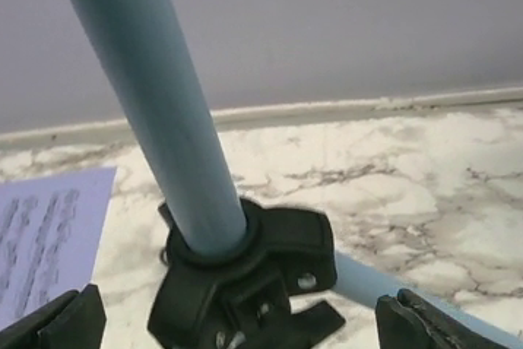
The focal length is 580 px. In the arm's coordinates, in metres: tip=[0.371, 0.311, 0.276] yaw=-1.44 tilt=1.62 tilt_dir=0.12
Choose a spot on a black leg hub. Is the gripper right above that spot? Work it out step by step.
Black leg hub: pixel (238, 284)
Going straight down, the gripper lands at: (259, 345)
Offset right in the picture ≈ -0.003 m
Offset up in the picture ≈ 0.015 m
Picture right, in the arm's axes = (cos(yaw), sin(yaw)) = (cos(-1.44), sin(-1.44)) = (0.130, -0.991)
Picture up, in the arm's axes = (-sin(yaw), cos(yaw)) = (0.991, 0.130)
Move = offset right × picture right + offset up × picture up = -0.003 × (0.130, -0.991) + 0.015 × (0.991, 0.130) = (0.014, 0.005) m
New position = tip + move = (0.371, 0.311) + (0.014, 0.005) = (0.385, 0.316) m
Distance to move = √(0.014² + 0.005²) = 0.015 m
Lined up (within 0.02 m)? 0.015 < 0.02, so yes
